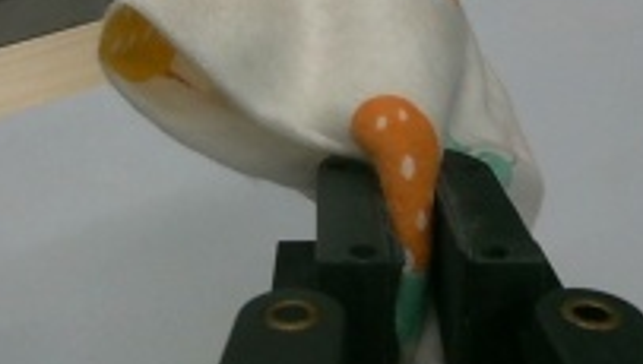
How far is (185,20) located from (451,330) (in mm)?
59

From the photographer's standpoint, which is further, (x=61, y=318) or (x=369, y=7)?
(x=61, y=318)

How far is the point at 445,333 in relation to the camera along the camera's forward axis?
8.8 cm

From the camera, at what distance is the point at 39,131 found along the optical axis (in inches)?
13.85

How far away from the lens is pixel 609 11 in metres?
0.437

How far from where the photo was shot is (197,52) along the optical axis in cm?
10.2

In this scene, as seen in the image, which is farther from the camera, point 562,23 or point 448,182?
point 562,23

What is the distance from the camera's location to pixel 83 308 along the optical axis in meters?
0.277

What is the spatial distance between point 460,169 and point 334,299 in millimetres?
34

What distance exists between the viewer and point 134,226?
307 mm

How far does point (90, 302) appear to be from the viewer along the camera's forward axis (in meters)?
0.278

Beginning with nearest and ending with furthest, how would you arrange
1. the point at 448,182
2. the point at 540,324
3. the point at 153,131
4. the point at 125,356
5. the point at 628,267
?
1. the point at 540,324
2. the point at 448,182
3. the point at 125,356
4. the point at 628,267
5. the point at 153,131

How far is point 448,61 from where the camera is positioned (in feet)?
0.398

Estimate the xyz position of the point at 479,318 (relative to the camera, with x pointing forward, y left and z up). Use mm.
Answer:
(78, -18, -15)

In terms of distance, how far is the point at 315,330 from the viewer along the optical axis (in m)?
0.069

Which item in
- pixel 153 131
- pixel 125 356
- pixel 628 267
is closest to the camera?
pixel 125 356

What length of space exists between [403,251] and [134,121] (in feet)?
0.944

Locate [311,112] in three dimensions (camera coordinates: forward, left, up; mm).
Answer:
(106, 1, 11)

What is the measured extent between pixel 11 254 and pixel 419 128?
24.9 cm

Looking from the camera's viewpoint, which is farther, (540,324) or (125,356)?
(125,356)

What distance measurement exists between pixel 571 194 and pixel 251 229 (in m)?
0.151

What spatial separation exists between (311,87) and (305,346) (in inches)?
2.03

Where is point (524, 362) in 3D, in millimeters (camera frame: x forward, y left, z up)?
(78, -23, -21)
